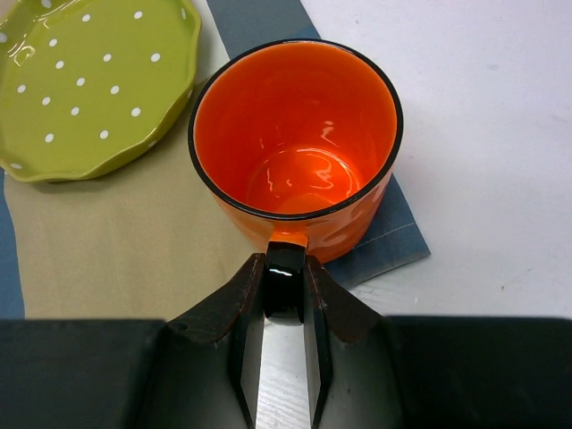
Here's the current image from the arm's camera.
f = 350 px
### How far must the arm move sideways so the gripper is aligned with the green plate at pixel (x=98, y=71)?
left: 14.6 centimeters

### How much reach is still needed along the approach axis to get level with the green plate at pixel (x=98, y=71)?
18.1 centimeters

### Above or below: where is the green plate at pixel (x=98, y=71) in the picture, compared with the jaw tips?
above

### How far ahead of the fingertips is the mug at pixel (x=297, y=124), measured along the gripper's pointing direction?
7.6 centimeters

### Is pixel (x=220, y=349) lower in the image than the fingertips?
yes

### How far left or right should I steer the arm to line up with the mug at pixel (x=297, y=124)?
right: 0.7 centimeters

